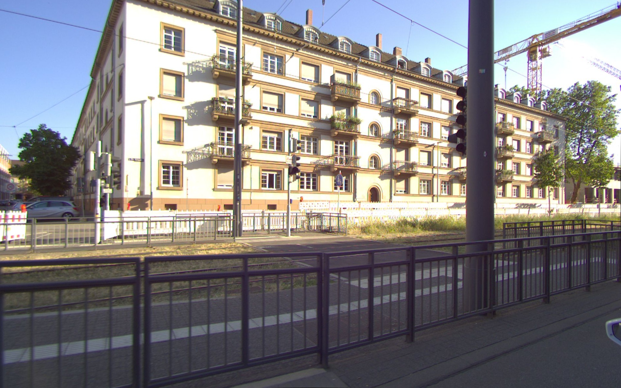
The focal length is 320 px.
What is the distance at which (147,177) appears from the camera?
22.3m

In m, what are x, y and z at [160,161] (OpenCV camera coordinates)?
(-10.93, -2.42, 22.79)

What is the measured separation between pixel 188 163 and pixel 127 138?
417 cm

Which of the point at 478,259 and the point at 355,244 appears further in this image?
the point at 355,244

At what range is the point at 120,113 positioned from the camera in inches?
871

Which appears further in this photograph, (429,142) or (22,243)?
(429,142)

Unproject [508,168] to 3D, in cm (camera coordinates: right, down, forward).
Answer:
(2711, -373, 4401)

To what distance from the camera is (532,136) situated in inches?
1893

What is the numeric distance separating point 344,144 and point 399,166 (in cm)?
641

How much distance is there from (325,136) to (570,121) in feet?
164

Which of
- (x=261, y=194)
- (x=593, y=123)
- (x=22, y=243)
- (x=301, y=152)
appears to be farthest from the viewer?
(x=593, y=123)

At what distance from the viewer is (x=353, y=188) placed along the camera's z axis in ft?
102

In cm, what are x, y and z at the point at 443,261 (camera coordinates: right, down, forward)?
(328, 157, 800)

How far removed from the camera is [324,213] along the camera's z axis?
52.6 feet

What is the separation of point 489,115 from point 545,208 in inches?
1127

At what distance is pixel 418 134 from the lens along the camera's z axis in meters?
35.7

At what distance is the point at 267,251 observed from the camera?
9.04 metres

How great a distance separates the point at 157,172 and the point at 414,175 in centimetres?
2581

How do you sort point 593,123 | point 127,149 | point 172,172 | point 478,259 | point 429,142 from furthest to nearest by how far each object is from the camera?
point 593,123
point 429,142
point 172,172
point 127,149
point 478,259

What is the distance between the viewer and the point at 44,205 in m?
23.4

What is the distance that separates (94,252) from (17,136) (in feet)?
163

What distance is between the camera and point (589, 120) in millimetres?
52690

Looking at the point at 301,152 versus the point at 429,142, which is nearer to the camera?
the point at 301,152
